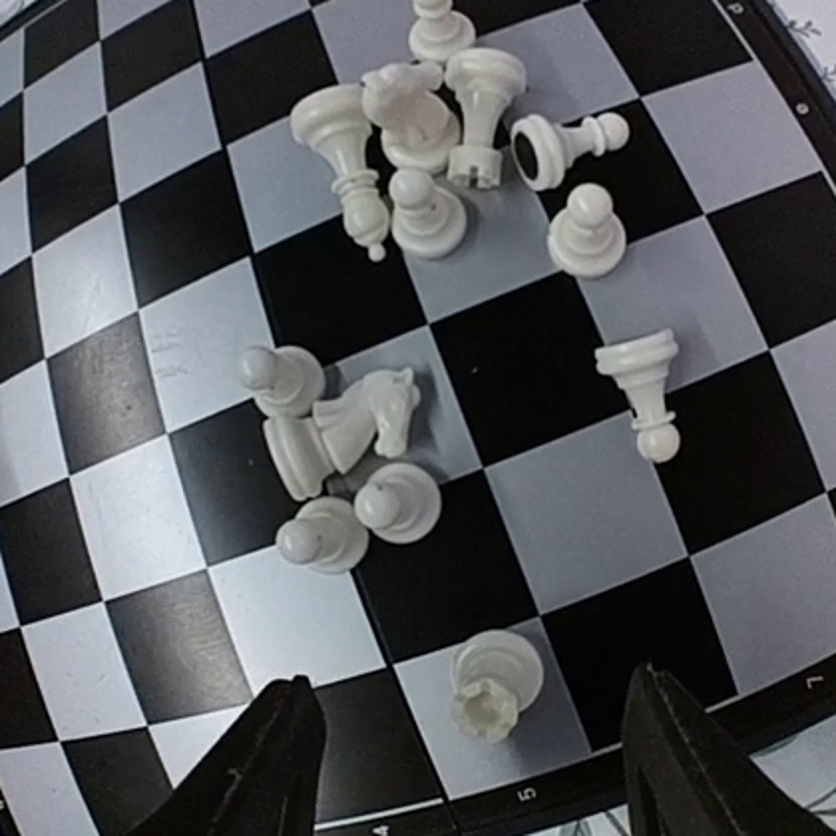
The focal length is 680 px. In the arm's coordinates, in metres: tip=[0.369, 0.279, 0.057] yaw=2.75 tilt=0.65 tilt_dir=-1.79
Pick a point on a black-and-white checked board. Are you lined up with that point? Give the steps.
Black-and-white checked board: at (775, 586)
Where the gripper would land if lowered straight down: (474, 695)
Error right in the picture ~ 0.058 m
Error up in the picture ~ 0.012 m
Picture right, in the arm's axes = (cos(yaw), sin(yaw)) = (cos(2.75), sin(2.75)) = (-0.924, 0.382)
Picture up, in the arm's axes = (-sin(yaw), cos(yaw)) = (-0.382, -0.924)
Move = error right * picture right + error up * picture up = 0.058 * (-0.924, 0.382) + 0.012 * (-0.382, -0.924) = (-0.058, 0.011) m
Goal = tip + move = (0.369, 0.279) + (-0.058, 0.011) = (0.311, 0.290) m
Length of the move = sqrt((-0.058)**2 + 0.011**2) = 0.059 m
Lined up (within 0.02 m)? 0.059 >= 0.02, so no
